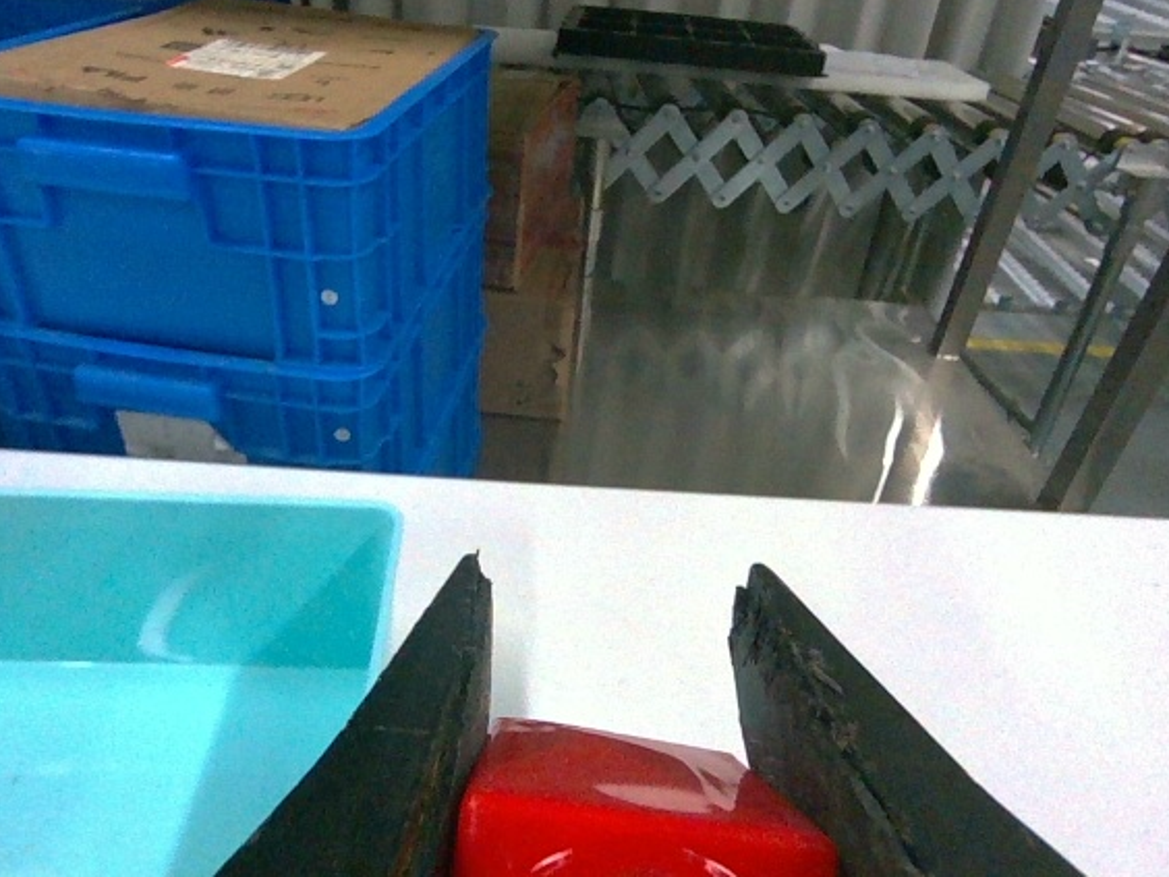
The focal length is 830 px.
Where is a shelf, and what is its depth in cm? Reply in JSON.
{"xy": [1051, 110], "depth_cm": 107.2}
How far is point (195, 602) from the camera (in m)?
0.381
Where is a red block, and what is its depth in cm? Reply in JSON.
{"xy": [637, 807], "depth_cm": 7.2}
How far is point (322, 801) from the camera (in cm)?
6.4
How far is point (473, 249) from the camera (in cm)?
82.6
